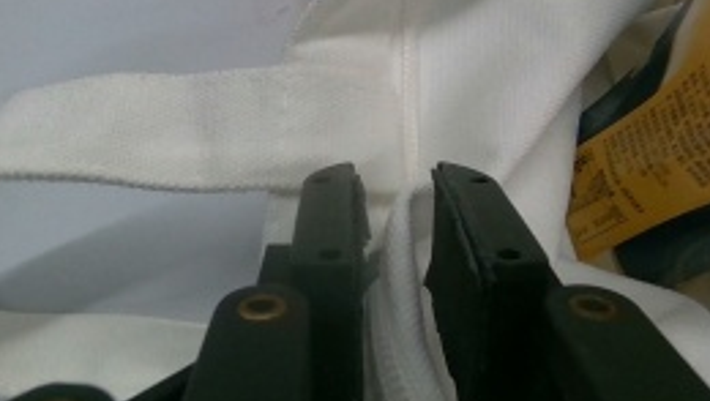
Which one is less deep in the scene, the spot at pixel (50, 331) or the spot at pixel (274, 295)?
spot at pixel (274, 295)

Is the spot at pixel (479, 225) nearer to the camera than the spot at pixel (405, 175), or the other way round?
spot at pixel (479, 225)

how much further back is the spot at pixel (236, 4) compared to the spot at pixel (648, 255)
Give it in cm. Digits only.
7.9

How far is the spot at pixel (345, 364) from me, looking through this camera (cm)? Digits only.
7.9

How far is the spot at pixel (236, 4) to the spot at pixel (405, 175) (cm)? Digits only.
13.3

